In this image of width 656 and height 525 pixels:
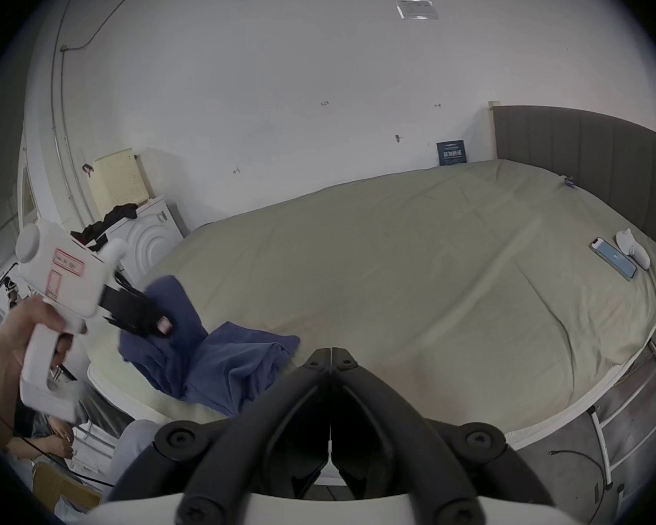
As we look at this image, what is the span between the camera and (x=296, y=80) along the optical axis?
0.89 meters

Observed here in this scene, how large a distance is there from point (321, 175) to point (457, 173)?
732mm

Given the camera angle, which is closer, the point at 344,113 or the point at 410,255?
the point at 410,255

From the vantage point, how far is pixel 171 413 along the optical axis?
25.3cm

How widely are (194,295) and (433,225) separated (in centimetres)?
68.7

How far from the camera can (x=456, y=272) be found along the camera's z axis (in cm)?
35.1

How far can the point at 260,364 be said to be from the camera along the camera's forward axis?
0.26m

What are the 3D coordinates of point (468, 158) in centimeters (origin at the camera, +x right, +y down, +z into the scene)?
(82.6, -60.9, 100.8)

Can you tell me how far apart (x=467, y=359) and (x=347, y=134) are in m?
1.17

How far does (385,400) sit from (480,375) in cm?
23.2

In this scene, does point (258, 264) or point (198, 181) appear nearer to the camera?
point (258, 264)

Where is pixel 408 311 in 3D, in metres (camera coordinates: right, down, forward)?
(0.126, 0.078, 0.322)

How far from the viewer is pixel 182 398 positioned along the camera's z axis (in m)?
0.27

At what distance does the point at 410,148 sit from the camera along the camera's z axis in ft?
3.42

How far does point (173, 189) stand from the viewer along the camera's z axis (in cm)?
131.1

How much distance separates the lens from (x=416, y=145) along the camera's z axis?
40.43 inches

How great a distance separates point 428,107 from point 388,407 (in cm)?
132.4

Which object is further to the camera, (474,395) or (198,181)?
(198,181)

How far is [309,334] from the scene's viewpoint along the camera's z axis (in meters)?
0.34

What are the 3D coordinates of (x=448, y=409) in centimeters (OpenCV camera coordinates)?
(13.5, 16.7, 18.5)

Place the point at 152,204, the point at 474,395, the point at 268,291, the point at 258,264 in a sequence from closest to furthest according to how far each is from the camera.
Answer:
the point at 474,395 → the point at 268,291 → the point at 258,264 → the point at 152,204

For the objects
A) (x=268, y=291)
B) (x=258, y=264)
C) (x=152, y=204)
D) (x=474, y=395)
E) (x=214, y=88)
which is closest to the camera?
(x=474, y=395)

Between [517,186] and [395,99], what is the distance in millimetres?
776
